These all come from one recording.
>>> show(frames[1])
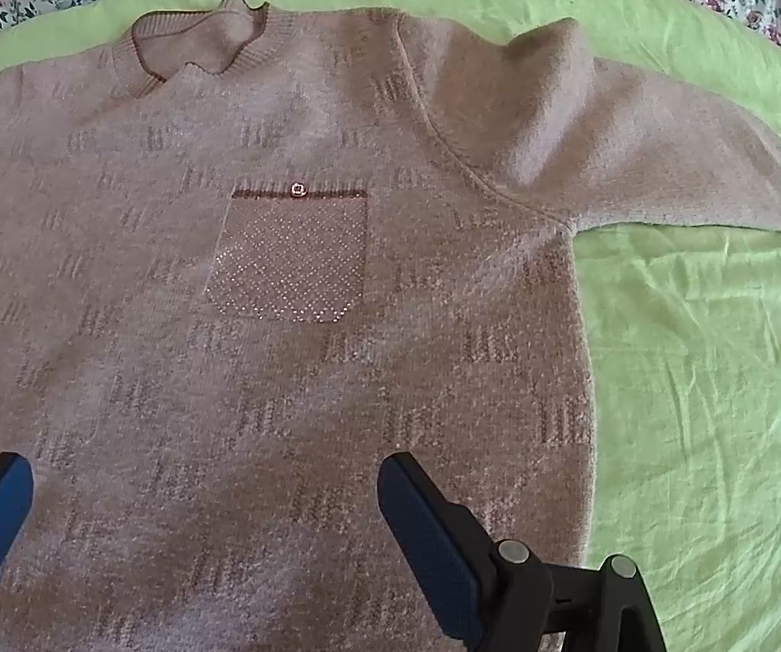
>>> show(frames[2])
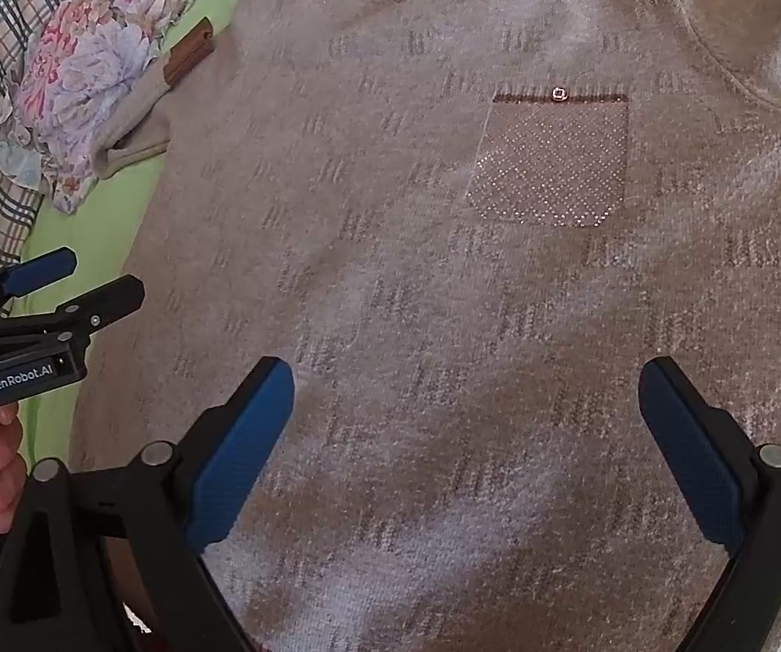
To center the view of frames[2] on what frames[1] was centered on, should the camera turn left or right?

right

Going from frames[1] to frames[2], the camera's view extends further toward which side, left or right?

left

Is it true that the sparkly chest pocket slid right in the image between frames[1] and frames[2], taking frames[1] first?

yes

